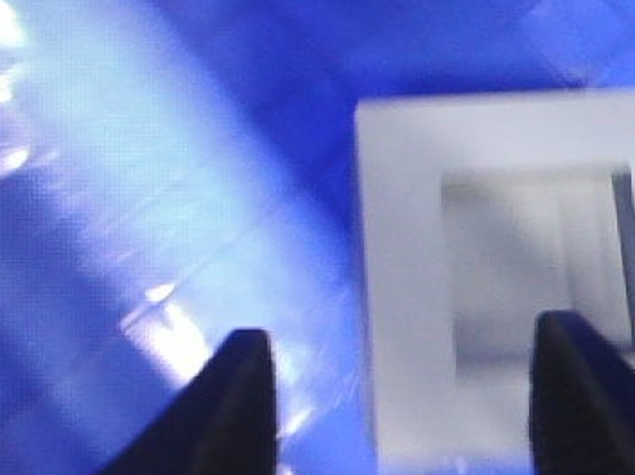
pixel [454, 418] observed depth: 8.6 inches
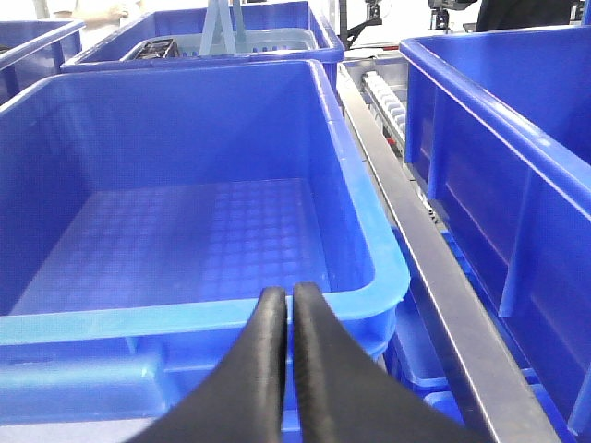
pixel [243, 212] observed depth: 21.5 inches
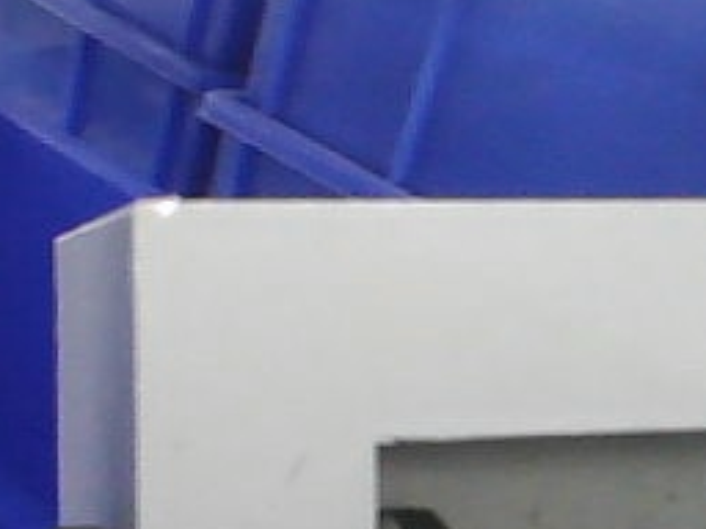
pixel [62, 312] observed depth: 5.4 inches
